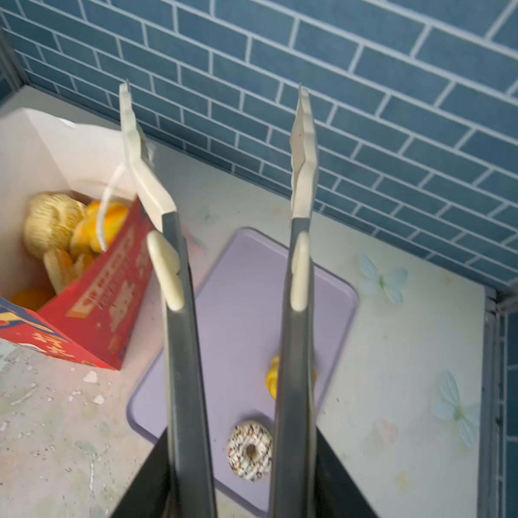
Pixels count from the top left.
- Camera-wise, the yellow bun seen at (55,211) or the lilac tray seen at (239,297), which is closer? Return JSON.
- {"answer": "yellow bun"}
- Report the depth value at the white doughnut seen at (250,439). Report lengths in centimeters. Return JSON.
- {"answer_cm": 42.2}
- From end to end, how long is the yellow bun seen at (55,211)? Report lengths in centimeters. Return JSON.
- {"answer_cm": 8.3}
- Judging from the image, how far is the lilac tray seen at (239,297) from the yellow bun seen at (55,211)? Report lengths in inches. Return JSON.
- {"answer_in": 12.3}
